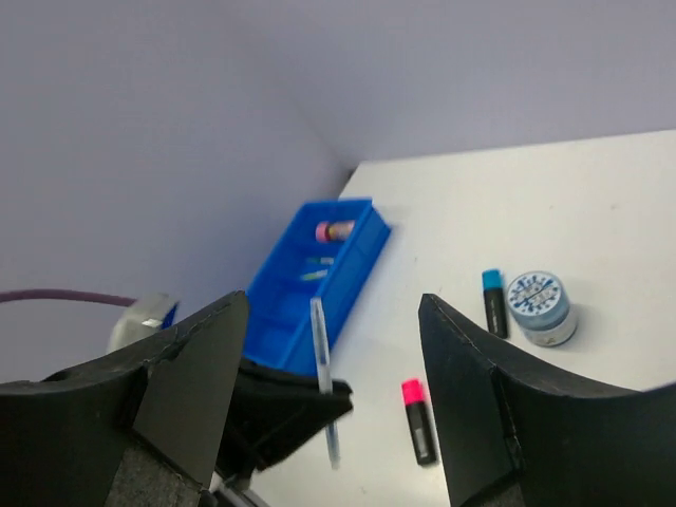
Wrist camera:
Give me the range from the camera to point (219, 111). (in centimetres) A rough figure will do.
81 cm
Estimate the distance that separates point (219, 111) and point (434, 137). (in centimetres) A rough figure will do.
43 cm
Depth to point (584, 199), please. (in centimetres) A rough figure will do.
60 cm
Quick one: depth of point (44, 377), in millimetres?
626 mm
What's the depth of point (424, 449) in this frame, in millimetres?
492 mm
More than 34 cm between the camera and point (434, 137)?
yes
